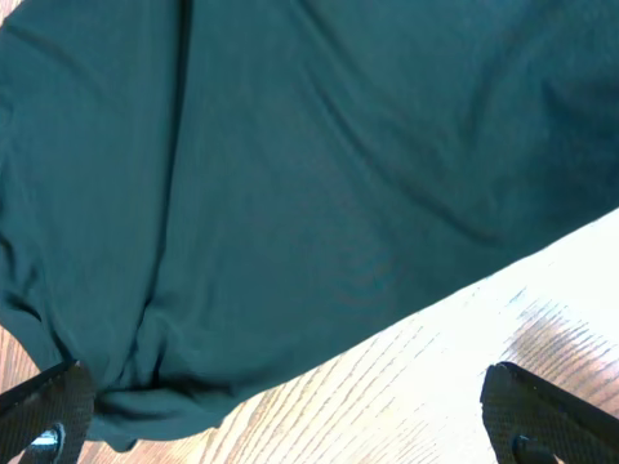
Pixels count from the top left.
**Question:** Exercise: find the lateral displacement from the fingertips to the black fabric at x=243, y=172. (in centimeters) Roughly is fine.
**Answer:** Left 3 cm.

**Question:** How far must the jaws travel forward to reach the level of the black fabric (centimeters)? Roughly is fine.
**Answer:** 22 cm.

